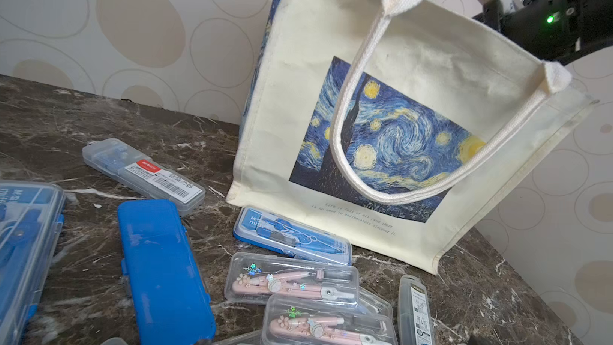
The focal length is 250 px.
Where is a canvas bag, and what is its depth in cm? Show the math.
Position in the image: (456, 109)
Edge pixels: (256, 71), (534, 166)
Apparent size = √((534 − 256)² + (166 − 71)²) = 294 px
Actual size ≈ 34.5 cm
Depth = focal length × actual size / apparent size = 250 × 34.5 / 294 = 29.3 cm
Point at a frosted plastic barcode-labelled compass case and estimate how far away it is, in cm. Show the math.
Position in the image: (114, 157)
Edge pixels: (134, 189), (151, 158)
Apparent size = √((151 − 134)² + (189 − 158)²) = 35 px
Actual size ≈ 4.2 cm
Depth = focal length × actual size / apparent size = 250 × 4.2 / 35 = 30.0 cm
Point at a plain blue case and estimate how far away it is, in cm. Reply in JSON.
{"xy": [171, 298], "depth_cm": 21.3}
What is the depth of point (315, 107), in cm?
26.9
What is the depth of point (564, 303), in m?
0.592
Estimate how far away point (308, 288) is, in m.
0.265
